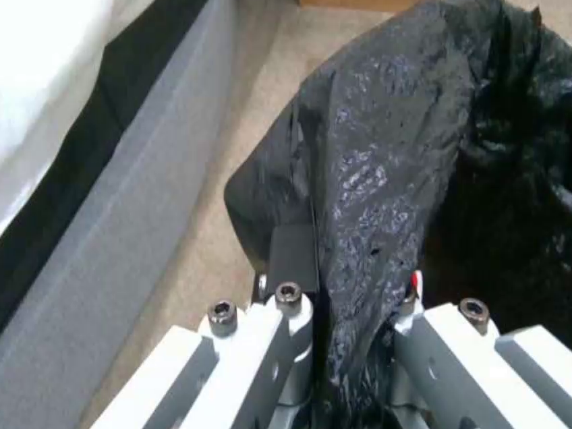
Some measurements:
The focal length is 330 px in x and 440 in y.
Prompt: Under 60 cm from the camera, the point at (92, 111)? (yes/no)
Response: Yes.

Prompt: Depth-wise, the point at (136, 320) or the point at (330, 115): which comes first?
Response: The point at (330, 115).

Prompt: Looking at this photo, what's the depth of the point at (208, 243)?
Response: 61.7 cm.

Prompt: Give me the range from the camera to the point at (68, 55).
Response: 30.7 cm.

